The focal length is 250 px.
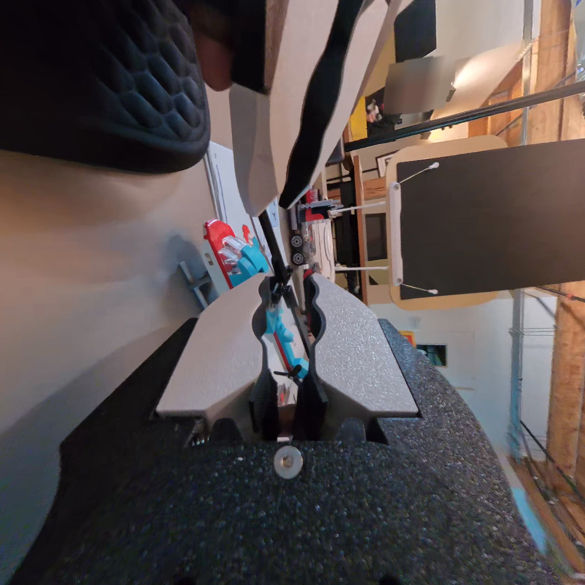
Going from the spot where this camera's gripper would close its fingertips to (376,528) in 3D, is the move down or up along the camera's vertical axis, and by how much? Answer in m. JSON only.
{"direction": "down", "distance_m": 0.048}

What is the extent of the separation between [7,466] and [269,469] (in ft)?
0.298

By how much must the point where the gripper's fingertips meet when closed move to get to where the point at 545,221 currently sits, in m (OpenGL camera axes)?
(0.525, 0.138, -0.363)

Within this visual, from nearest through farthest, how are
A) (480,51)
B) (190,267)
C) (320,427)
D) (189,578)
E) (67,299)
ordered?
(189,578)
(67,299)
(320,427)
(190,267)
(480,51)

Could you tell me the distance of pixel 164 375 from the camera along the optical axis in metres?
0.072

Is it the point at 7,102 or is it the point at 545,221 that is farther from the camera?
the point at 545,221

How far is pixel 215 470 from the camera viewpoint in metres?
0.049

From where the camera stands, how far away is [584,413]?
3451mm

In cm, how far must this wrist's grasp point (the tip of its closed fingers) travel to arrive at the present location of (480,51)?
551.9

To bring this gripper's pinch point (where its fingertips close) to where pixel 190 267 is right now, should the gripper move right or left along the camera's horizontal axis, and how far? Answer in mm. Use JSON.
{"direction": "left", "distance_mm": 64}

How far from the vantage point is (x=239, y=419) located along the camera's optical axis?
0.232 ft

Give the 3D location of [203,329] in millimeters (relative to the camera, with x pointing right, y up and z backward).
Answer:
(-32, -13, -89)

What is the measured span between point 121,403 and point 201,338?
0.092 ft

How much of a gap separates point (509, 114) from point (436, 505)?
6300 mm

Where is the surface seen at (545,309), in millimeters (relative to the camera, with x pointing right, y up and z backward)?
(3806, -259, -3687)

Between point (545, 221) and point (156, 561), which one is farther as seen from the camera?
point (545, 221)

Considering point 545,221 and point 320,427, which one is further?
point 545,221

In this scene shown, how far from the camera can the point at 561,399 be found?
3.589 meters

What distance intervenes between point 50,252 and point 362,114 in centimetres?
207.0

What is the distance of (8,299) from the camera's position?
3.09 inches

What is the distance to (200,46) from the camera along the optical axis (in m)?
0.088

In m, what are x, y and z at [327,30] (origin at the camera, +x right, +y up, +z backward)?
(0.012, 0.088, -0.082)

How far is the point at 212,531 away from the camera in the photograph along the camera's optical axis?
4.1 centimetres

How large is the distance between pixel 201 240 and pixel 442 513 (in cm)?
17.0

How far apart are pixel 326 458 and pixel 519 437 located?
624.8 cm

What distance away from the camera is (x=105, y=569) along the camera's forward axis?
0.037 m

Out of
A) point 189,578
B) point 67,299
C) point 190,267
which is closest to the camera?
point 189,578
